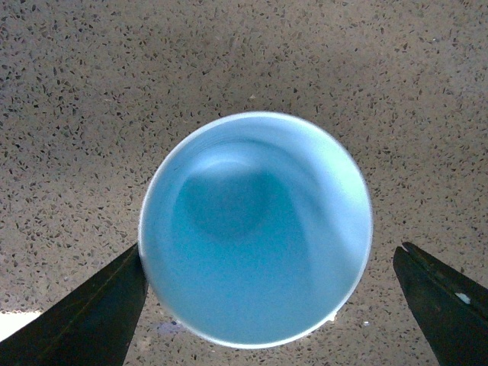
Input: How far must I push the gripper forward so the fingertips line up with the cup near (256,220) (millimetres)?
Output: 64 mm
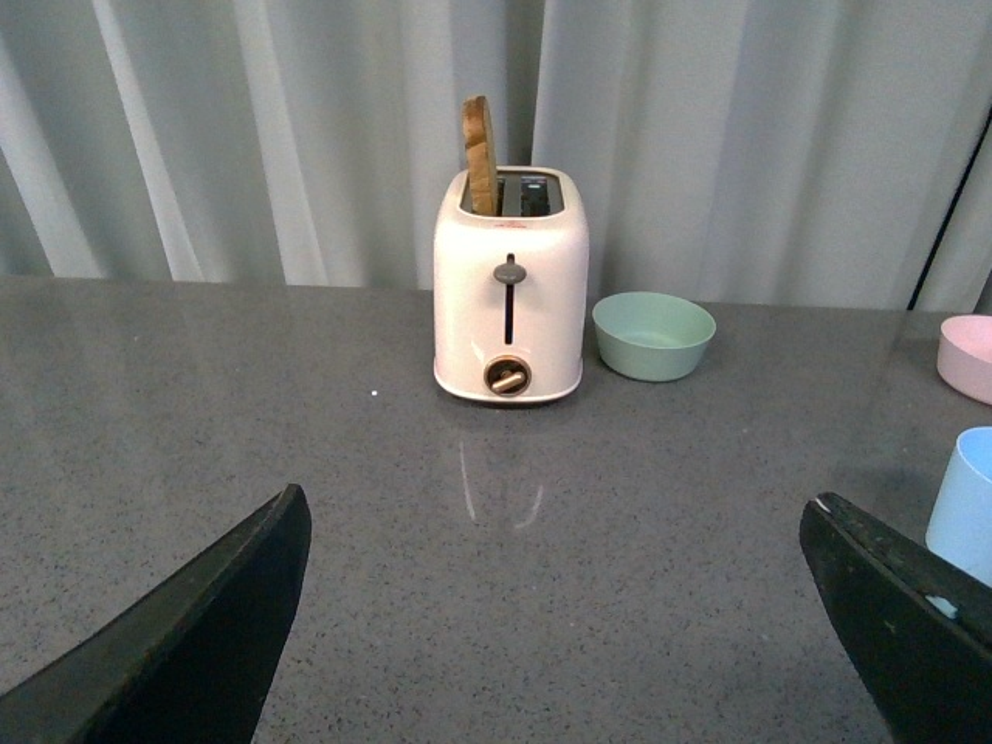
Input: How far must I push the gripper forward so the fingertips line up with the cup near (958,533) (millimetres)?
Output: 210 mm
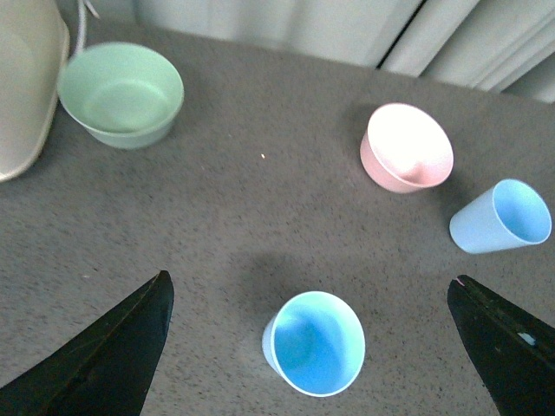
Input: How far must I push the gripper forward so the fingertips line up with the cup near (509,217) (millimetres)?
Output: 274 mm
